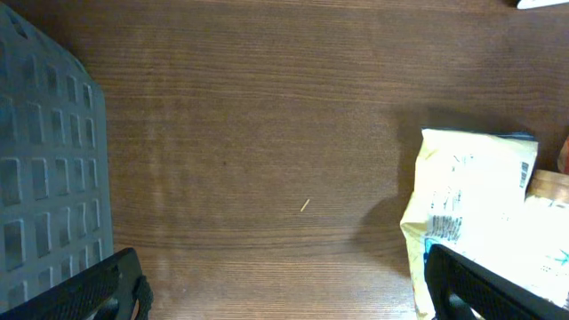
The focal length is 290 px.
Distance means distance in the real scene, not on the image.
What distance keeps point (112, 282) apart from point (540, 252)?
1.246 feet

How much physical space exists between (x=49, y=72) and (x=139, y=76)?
0.358ft

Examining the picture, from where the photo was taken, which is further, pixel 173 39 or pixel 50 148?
pixel 173 39

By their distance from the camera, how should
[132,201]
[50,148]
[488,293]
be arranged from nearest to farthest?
[488,293] < [50,148] < [132,201]

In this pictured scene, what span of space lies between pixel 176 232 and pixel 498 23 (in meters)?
0.43

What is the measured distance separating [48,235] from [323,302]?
0.26m

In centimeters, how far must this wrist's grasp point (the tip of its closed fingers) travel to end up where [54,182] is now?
19.7

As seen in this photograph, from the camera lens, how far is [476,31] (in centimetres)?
32.5

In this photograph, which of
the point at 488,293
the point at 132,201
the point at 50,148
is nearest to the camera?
the point at 488,293

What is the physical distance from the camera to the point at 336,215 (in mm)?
318

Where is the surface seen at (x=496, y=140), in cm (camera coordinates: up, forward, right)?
(2.1, 28.4, 21.0)

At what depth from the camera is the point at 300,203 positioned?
0.32 m

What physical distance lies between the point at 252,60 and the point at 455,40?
0.756ft

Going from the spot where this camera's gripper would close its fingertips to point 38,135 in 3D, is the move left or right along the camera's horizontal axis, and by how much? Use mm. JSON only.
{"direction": "left", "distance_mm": 162}

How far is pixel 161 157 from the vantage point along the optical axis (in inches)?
12.27

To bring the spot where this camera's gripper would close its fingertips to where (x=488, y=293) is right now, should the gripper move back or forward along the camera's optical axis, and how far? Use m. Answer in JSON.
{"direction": "back", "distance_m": 0.028}

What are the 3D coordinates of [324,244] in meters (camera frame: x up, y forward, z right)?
(-0.092, 0.317, 0.043)

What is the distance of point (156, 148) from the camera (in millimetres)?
312

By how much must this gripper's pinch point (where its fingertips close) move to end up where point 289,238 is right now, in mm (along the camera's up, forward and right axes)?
(-52, 221, 5)

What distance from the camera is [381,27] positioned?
322mm

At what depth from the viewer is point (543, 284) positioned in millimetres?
292

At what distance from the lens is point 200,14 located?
0.32m

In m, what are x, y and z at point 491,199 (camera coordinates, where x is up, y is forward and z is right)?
(-0.039, 0.285, 0.205)

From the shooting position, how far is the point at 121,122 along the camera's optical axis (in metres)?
0.31

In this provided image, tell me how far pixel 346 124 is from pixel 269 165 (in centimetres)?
9.6

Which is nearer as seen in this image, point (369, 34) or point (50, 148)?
point (50, 148)

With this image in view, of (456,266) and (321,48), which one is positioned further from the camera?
(321,48)
